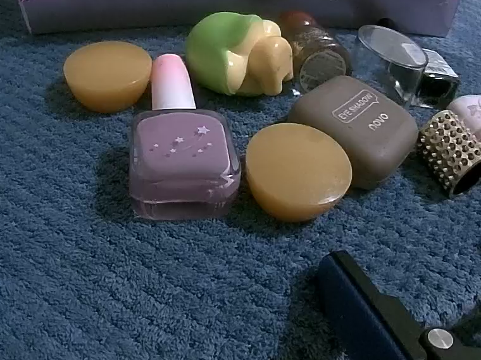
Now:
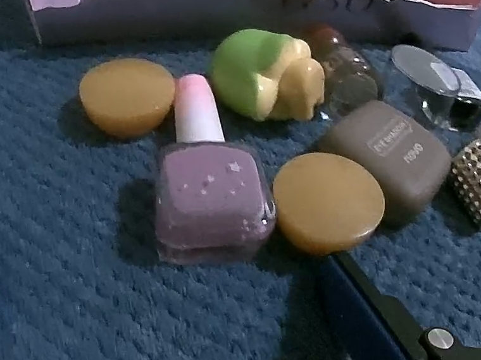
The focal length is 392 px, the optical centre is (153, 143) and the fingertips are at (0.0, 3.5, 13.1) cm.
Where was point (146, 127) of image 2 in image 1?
[125, 101]
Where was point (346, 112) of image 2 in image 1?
[315, 86]
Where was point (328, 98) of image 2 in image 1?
[298, 74]
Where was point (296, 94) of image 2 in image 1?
[265, 69]
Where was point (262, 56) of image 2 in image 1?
[231, 34]
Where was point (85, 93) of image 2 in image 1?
[68, 71]
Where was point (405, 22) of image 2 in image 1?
[381, 9]
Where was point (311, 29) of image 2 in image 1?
[285, 14]
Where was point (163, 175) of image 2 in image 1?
[137, 137]
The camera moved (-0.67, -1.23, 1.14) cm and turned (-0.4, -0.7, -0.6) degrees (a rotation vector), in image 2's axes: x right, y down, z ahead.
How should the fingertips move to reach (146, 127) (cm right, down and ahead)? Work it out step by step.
Match in image 1: (125, 101)
Lens distortion: small
Corrected for the turn = (125, 101) rotated by (0.4, 0.7, 0.6) degrees = (130, 98)
Shift in y = 98 − 127 = -29 px
Pixels from centre = 98 − 143 = -45 px
Depth = (focal length × move down − pixels from centre × move ahead) / shift = (392 × (-1.23) − (-45) × 1.14) / (-29) = (-482.16 − (-51.3)) / (-29) = -430.86 / (-29) = 14.9 cm
Right of the camera = (x − centre x) × depth / focal length = (146 − 153) × 14.9 / 392 = -0.3 cm
Down from the camera = (y − centre y) × depth / focal length = (127 − 143) × 14.9 / 392 = -0.6 cm
Offset = (right, down, depth) − fingertips = (-0.3, -0.6, 14.9) − (0.0, 3.5, 13.1) = (-0.3, -4.1, 1.8) cm
If I closed now, would that point be between the fingertips? no
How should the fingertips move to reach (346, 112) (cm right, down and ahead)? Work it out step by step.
Match in image 1: (315, 86)
Lens distortion: noticeable, but triangulation still works here
Corrected for the turn = (315, 86) rotated by (0.4, 0.7, 0.6) degrees = (321, 85)
Shift in y = 85 − 112 = -27 px
Pixels from centre = 85 − 143 = -58 px
Depth = (focal length × move down − pixels from centre × move ahead) / shift = (392 × (-1.23) − (-58) × 1.14) / (-27) = (-482.16 − (-66.12)) / (-27) = -416.04 / (-27) = 15.4 cm
Right of the camera ≈ 8.3 cm
Down from the camera ≈ -1.3 cm
Offset = (right, down, depth) − fingertips = (8.3, -1.3, 15.4) − (0.0, 3.5, 13.1) = (8.3, -4.8, 2.3) cm
If I closed now, would that point be between the fingertips? no
